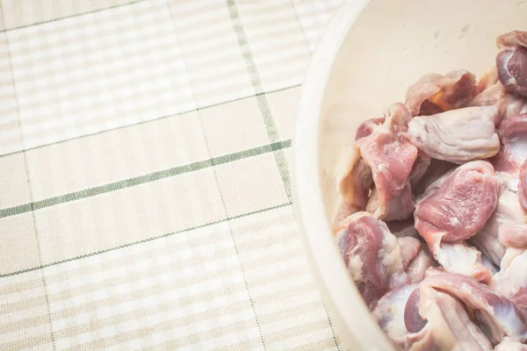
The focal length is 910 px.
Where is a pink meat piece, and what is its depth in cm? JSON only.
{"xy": [458, 217], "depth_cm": 40.1}
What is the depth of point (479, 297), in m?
0.37
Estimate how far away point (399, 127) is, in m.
0.41
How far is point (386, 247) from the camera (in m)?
0.39
